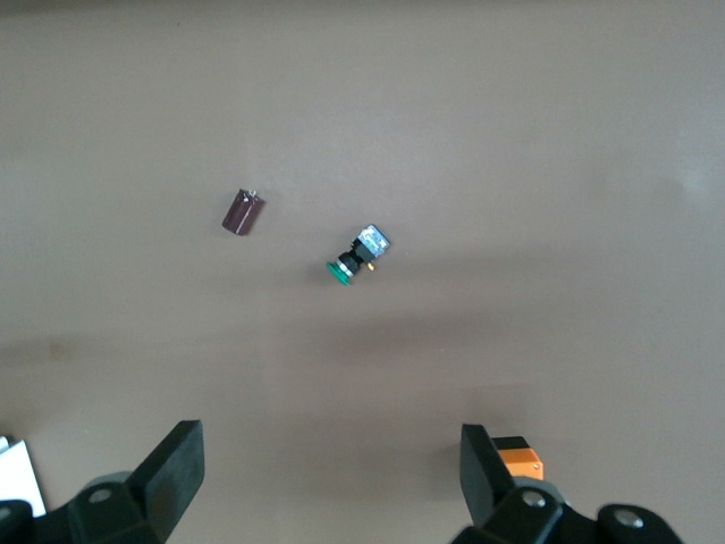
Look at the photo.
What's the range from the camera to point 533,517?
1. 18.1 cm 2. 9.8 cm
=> 2
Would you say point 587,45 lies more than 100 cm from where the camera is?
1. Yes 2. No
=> 2
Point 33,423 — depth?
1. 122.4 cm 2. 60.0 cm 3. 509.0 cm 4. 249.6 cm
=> 2
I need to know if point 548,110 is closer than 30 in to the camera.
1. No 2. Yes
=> 2
